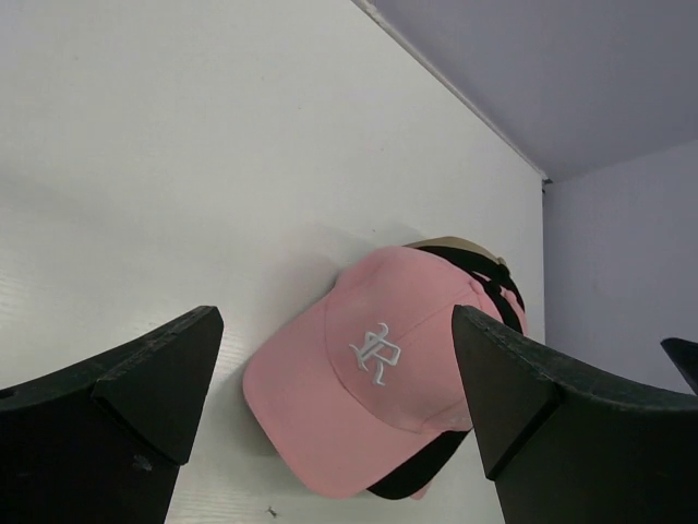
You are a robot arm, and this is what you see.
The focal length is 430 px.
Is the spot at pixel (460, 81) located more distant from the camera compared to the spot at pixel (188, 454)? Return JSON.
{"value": true}
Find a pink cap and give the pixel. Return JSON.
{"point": [376, 366]}
